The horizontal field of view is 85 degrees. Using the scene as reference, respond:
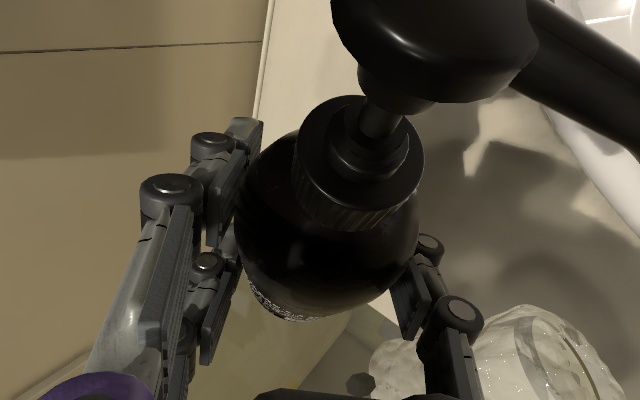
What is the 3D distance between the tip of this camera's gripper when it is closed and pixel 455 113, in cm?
11.0

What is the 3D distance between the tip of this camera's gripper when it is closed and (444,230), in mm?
113

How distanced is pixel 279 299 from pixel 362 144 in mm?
67

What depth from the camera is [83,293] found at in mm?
238

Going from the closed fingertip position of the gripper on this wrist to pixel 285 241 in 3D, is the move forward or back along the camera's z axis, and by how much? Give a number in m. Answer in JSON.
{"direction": "back", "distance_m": 0.059}

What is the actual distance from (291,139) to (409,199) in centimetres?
4.0

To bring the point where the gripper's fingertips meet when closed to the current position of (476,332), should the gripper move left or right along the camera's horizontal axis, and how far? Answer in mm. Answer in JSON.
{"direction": "right", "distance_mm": 48}

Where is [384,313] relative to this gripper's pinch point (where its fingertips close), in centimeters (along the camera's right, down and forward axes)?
(5.4, 8.1, 13.5)

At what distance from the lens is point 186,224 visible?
0.077m

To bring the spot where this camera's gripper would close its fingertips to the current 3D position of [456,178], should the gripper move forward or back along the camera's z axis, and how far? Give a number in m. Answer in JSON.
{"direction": "forward", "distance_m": 0.059}

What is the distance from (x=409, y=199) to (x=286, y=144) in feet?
0.132

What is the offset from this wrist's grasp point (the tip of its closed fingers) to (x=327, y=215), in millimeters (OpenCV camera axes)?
(3, -9, -72)

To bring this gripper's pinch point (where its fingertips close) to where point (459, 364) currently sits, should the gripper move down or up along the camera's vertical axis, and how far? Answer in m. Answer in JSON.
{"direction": "down", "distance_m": 0.031}

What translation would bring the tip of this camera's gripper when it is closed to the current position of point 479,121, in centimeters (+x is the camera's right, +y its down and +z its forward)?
(9.0, -5.6, 4.0)

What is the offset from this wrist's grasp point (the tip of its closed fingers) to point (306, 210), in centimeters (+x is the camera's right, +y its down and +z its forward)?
(-0.2, -1.0, -6.5)

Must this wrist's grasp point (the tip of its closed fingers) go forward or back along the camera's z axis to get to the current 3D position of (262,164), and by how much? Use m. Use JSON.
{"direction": "back", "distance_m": 0.048}

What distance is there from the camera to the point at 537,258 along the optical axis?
0.204 meters

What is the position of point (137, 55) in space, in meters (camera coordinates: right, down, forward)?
(-0.096, -0.076, 0.185)

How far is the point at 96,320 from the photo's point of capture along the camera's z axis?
0.857 feet

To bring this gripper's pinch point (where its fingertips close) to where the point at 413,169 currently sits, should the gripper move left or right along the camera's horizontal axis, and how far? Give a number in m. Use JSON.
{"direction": "right", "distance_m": 0.022}
